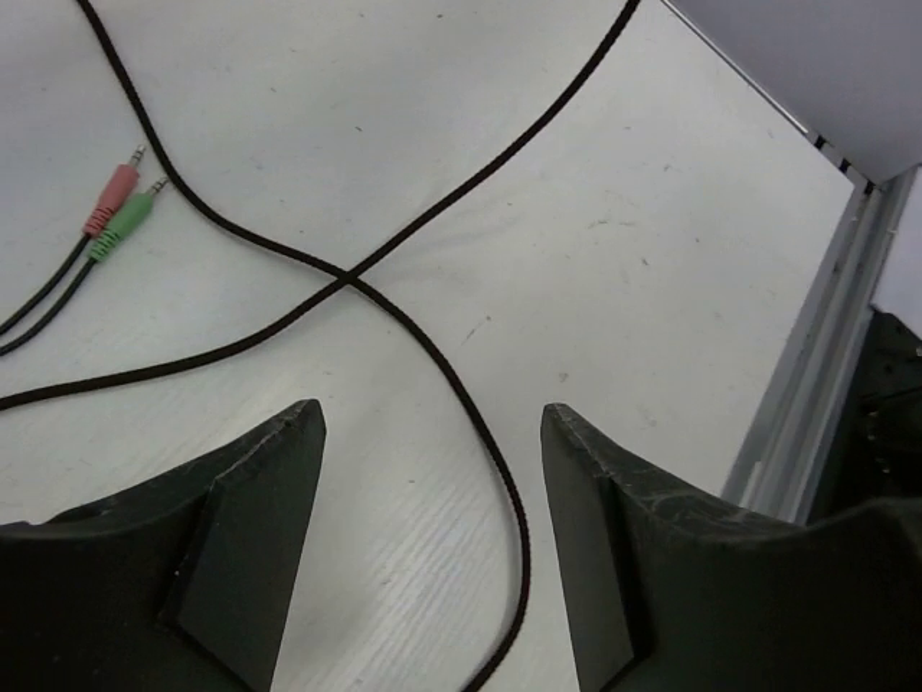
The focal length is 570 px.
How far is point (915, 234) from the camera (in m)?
0.450
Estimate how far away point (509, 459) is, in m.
0.260
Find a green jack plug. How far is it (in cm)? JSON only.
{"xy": [130, 216], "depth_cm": 23.3}
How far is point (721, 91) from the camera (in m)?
0.428
